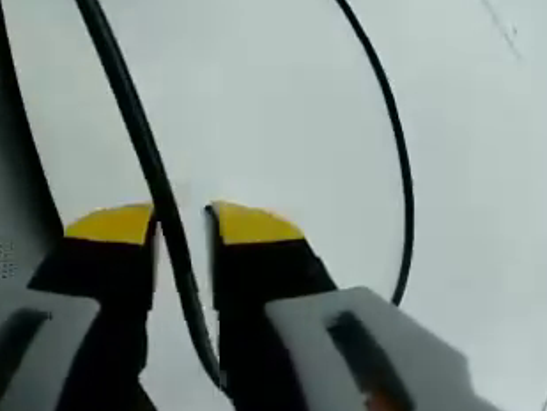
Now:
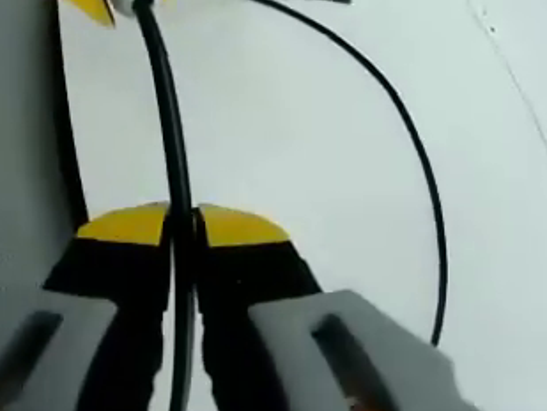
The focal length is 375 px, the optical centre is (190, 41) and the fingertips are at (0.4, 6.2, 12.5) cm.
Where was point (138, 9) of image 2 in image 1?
out of view
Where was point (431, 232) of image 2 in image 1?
[392, 156]
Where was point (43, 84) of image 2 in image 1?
out of view
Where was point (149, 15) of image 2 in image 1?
out of view
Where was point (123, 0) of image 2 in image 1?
out of view
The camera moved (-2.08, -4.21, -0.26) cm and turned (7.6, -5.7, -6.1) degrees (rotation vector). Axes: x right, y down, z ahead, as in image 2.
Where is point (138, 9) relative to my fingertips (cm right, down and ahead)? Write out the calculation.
Match in image 1: out of view, so can't triangulate
Depth by eye ≈ 13.4 cm
Right of the camera = (x − centre x) × depth ÷ focal length = (138 − 190) × 13.4 ÷ 375 = -1.9 cm
Down from the camera = (y − centre y) × depth ÷ focal length = (9 − 41) × 13.4 ÷ 375 = -1.1 cm
Offset = (right, down, depth) − fingertips = (-1.9, -1.1, 13.4) − (0.4, 6.2, 12.5) = (-2.3, -7.3, 0.9) cm
Between the fingers? no
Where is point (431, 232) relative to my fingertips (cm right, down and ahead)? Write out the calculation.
Match in image 1: (392, 156)
Lens distortion: too large to triangulate
Depth by eye ≈ 25.2 cm
Right of the camera ≈ 21.5 cm
Down from the camera ≈ 17.1 cm
Offset = (right, down, depth) − fingertips = (21.5, 17.1, 25.2) − (0.4, 6.2, 12.5) = (21.1, 10.9, 12.7) cm
Between the fingers? no
